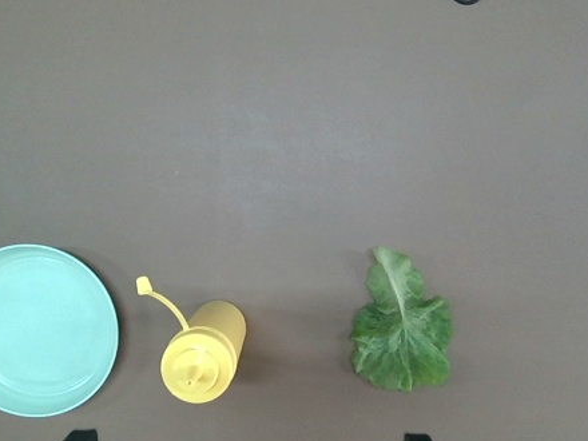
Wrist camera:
Q: How about the leaf, does it exceed 23cm across?
A: No.
Q: I need the length of the leaf. Give it in centimeters.
A: 15.7
Q: Which is the more distant of the yellow bottle and the leaf?
A: leaf
Q: What distance separates the green plate from the camera (centimeters)?
A: 59.6
